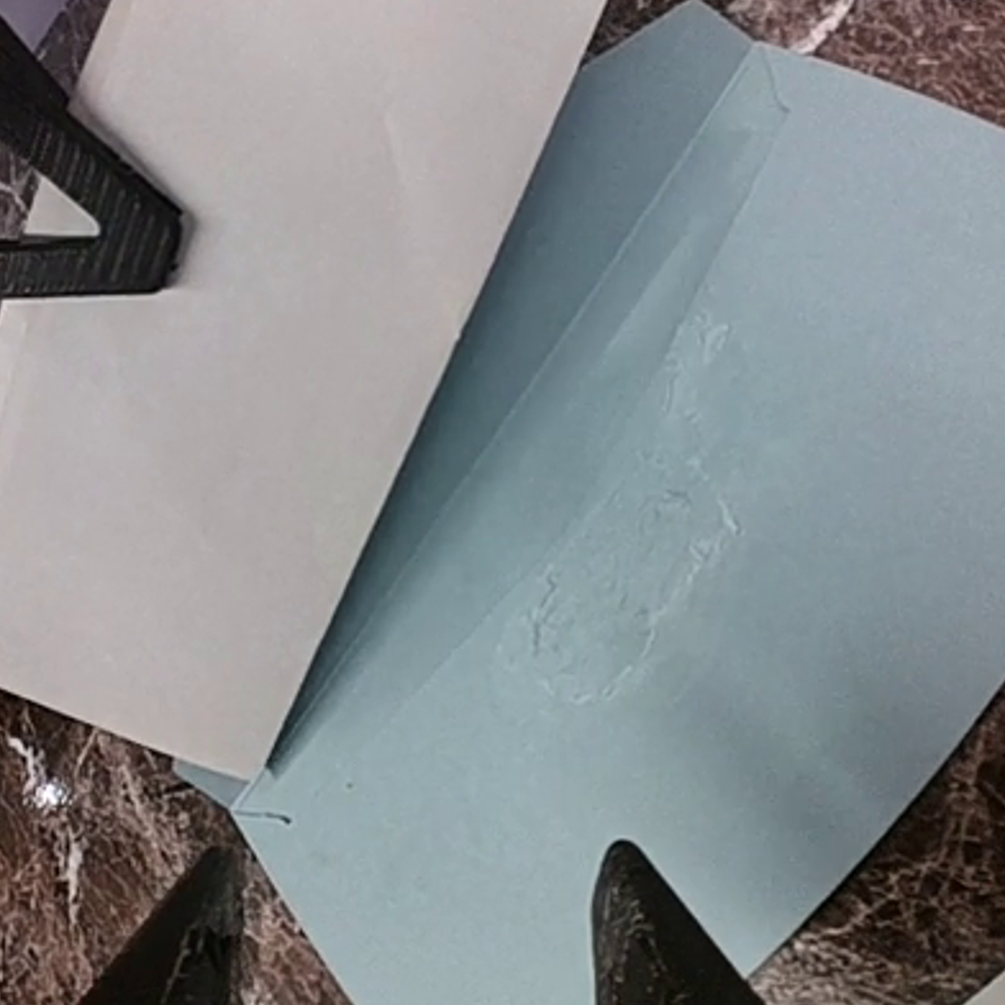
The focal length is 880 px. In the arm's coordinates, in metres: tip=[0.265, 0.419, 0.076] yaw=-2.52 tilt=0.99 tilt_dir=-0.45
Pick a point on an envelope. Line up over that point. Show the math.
Envelope: at (332, 62)
Going straight down, the gripper lands at: (632, 838)
Offset right in the picture ≈ -0.016 m
Offset up in the picture ≈ 0.132 m
Picture right, in the arm's axes = (cos(yaw), sin(yaw)) = (cos(-2.52), sin(-2.52)) = (-0.813, -0.582)
Picture up, in the arm's axes = (-sin(yaw), cos(yaw)) = (0.582, -0.813)
Move = offset right × picture right + offset up × picture up = -0.016 × (-0.813, -0.582) + 0.132 × (0.582, -0.813) = (0.090, -0.098) m
Goal = tip + move = (0.265, 0.419) + (0.090, -0.098) = (0.355, 0.321) m
Length of the move = √(0.090² + (-0.098)²) = 0.133 m
Lined up before moving (within 0.02 m)? 0.133 ≥ 0.02, so no
